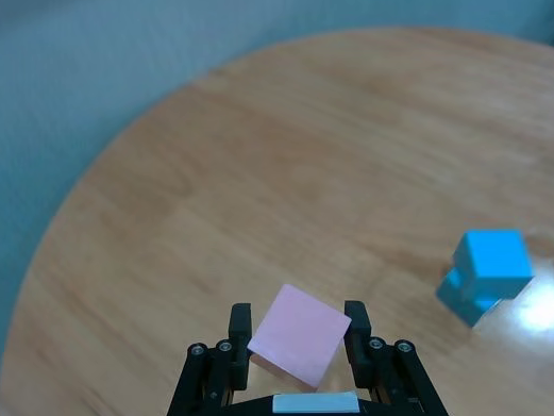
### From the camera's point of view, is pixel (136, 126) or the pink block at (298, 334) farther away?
pixel (136, 126)

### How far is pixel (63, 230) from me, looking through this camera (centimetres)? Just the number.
34.2

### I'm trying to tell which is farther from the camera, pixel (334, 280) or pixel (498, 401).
pixel (334, 280)

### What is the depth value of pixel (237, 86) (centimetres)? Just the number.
42.9

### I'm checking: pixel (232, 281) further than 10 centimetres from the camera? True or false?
true

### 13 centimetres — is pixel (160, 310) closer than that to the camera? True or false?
false

